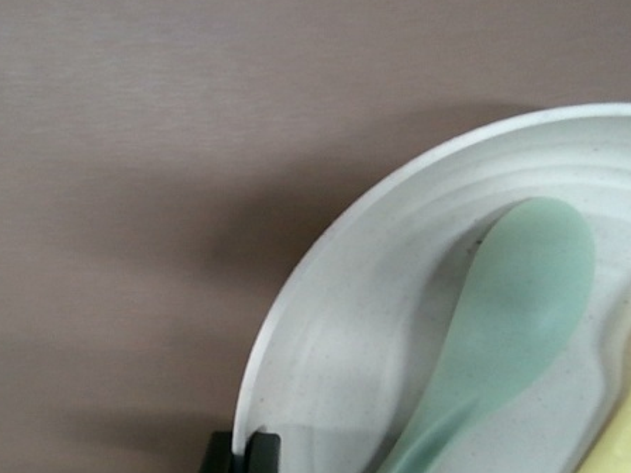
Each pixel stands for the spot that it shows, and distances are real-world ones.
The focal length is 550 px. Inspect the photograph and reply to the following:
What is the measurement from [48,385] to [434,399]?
122mm

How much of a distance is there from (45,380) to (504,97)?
0.546ft

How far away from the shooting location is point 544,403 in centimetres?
17.1

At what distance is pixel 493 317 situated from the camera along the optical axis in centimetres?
15.9

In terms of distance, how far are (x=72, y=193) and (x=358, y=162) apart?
0.09 m

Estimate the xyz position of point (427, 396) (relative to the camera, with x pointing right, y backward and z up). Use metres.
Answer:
(0.034, -0.166, -0.049)

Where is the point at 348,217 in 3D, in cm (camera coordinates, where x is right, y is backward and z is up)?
(0.9, -14.8, 0.5)

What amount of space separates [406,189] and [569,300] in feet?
0.19

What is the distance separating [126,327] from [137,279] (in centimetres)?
1.6

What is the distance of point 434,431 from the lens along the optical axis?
165mm

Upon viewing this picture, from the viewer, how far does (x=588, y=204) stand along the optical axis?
0.523 feet

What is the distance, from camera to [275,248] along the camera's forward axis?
0.17m

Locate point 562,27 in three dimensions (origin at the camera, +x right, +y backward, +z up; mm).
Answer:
(71, -167, 60)

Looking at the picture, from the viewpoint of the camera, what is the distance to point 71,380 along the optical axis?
0.17 meters

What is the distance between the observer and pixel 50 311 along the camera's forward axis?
0.538 ft

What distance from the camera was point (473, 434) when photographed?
6.75 inches

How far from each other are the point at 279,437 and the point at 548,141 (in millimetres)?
111

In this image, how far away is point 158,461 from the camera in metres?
0.17
